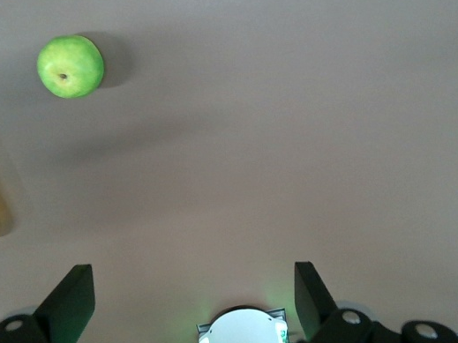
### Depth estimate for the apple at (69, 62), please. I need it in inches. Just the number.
16.1

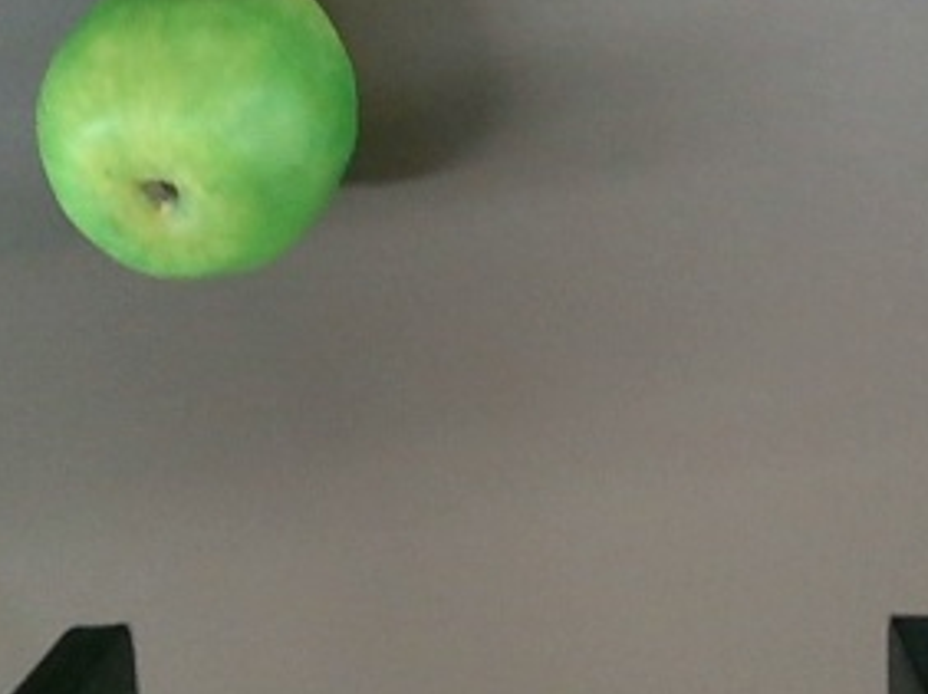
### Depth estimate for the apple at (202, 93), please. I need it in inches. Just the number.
11.8

